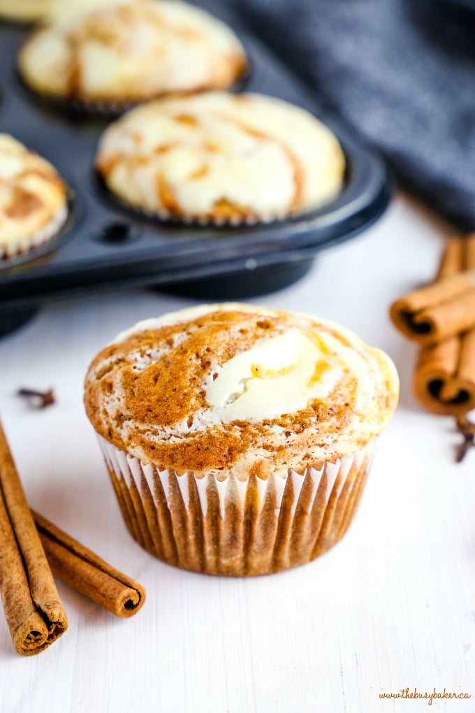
| gripper opening for the cinnamon stick at pixel (88, 571) | 1 cm |
| sensor-to-cinnamon stick at pixel (88, 571) distance | 29 cm |
| the pleated cupcake wrapper at pixel (238, 513) distance from lens | 29 cm |
